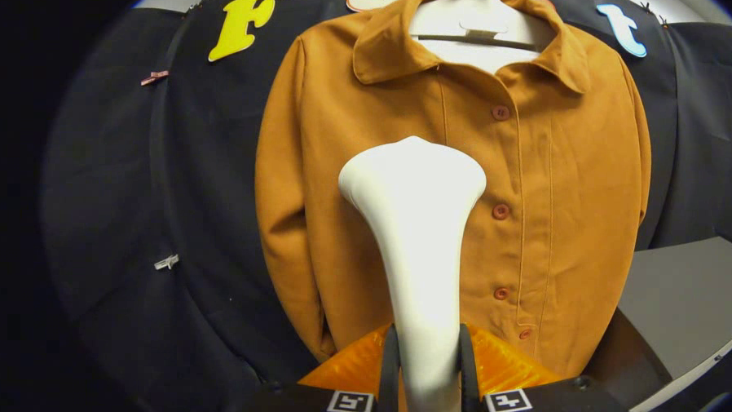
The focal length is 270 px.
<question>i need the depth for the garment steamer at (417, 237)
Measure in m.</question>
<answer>0.132 meters.</answer>
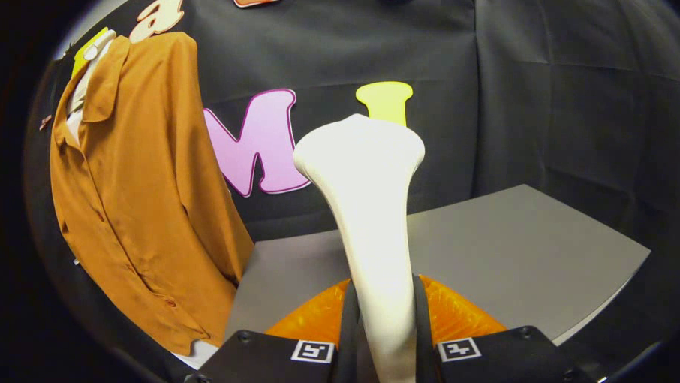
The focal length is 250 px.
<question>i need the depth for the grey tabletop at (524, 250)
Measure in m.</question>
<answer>0.240 meters.</answer>
